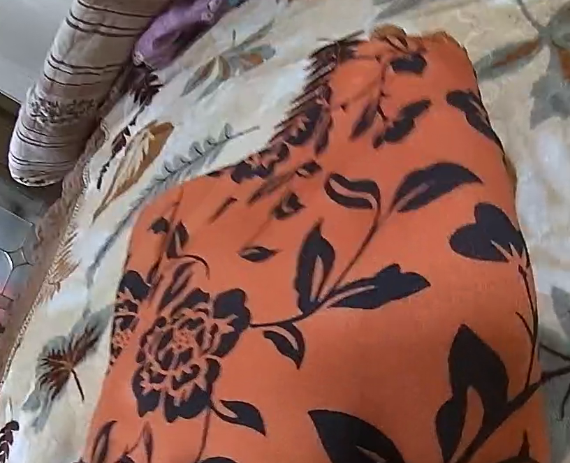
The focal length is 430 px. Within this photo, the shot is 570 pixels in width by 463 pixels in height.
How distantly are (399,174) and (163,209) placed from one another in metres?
0.165

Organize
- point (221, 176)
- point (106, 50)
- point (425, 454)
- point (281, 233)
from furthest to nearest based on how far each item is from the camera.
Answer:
point (106, 50)
point (221, 176)
point (281, 233)
point (425, 454)

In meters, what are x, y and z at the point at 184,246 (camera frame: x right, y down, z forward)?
(-0.056, 0.007, 0.236)

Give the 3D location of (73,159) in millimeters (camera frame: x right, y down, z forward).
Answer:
(-403, -163, 770)

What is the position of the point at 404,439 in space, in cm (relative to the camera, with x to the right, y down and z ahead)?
(3.4, 5.3, 10.2)

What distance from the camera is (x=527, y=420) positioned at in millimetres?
91

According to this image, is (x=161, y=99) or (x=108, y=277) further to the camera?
(x=161, y=99)

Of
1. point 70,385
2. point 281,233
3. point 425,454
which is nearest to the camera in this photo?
point 425,454

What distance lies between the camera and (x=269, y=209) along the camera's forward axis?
0.677 ft

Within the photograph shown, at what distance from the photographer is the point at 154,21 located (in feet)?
1.774

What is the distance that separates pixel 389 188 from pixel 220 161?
24.7 cm

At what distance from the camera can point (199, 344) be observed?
181mm

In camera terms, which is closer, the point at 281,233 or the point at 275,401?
the point at 275,401

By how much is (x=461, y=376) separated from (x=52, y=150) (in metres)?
0.779

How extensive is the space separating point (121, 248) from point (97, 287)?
47 millimetres

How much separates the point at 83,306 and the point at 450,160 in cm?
38.0

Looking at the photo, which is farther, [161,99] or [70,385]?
[161,99]

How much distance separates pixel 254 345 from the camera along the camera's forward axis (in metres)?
0.158

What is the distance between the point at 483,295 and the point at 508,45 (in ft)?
0.720

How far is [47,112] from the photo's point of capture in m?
0.610

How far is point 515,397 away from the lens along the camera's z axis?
94mm

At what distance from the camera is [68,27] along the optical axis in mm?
489

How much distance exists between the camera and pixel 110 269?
402 mm
